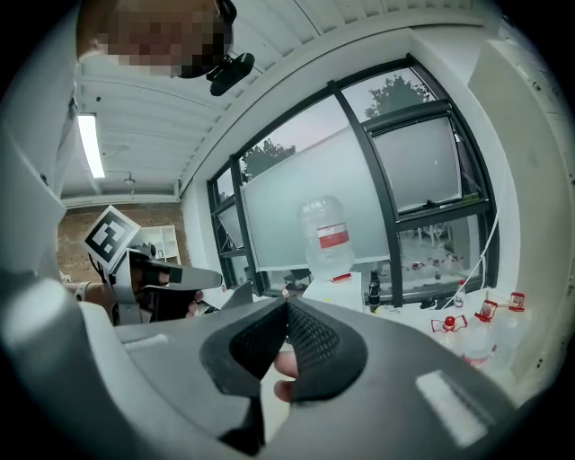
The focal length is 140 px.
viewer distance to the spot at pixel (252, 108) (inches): 48.2
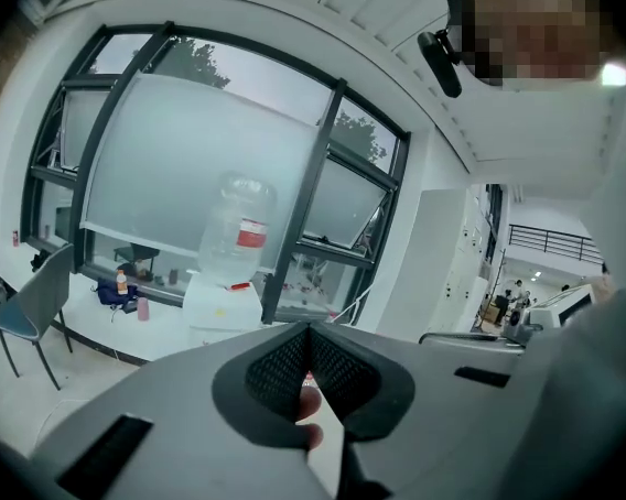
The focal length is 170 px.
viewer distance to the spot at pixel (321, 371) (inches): 3.3
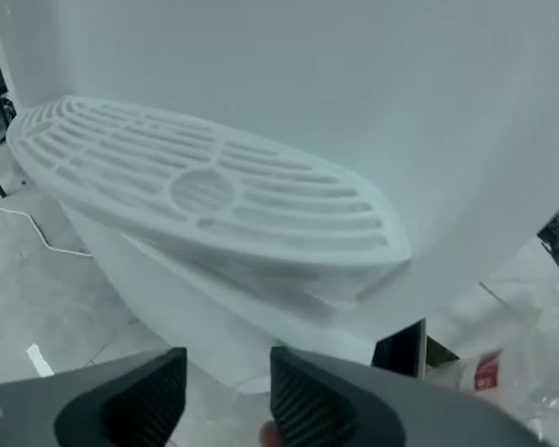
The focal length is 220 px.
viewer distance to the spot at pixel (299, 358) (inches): 3.5
